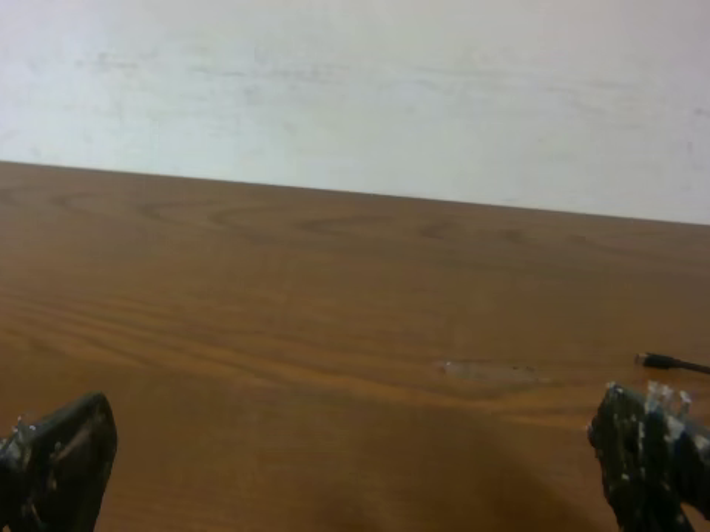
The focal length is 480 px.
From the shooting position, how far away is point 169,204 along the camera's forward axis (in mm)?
571

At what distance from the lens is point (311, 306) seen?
409 millimetres

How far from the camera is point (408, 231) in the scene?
0.53 metres

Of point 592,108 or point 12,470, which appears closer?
point 12,470

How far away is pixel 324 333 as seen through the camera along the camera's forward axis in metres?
0.38

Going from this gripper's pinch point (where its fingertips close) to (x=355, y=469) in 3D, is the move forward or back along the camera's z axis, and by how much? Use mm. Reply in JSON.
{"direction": "forward", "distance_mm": 183}

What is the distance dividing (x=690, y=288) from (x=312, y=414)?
37.0 centimetres

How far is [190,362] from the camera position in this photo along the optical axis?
1.141 ft

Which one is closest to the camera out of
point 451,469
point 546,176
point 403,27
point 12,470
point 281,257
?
point 12,470

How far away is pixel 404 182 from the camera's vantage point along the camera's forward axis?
0.61 meters

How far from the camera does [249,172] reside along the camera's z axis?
62.8 cm

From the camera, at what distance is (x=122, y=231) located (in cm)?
51.4

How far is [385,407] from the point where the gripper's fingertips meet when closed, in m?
0.23

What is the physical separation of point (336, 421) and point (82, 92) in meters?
0.56

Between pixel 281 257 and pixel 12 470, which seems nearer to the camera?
pixel 12 470

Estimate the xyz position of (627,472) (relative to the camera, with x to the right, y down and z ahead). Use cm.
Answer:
(4.5, 3.4, 7.9)

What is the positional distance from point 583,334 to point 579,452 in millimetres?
121

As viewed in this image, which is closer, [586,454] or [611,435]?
[611,435]

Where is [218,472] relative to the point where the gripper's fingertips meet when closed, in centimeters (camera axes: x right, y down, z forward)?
(-7.6, 8.4, 17.9)

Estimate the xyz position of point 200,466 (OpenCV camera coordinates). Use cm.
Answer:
(-9.0, 11.6, 27.6)

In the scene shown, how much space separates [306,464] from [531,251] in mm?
328

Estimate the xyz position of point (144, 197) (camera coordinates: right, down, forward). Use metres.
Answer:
(-0.261, -0.085, 0.586)

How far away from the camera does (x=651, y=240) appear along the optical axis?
0.52 metres

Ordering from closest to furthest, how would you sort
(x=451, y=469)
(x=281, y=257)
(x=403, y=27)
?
(x=451, y=469) → (x=281, y=257) → (x=403, y=27)

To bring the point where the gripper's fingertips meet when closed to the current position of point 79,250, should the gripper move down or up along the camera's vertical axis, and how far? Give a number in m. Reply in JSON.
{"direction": "up", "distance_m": 0.050}

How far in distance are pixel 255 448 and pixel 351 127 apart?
1.335 feet
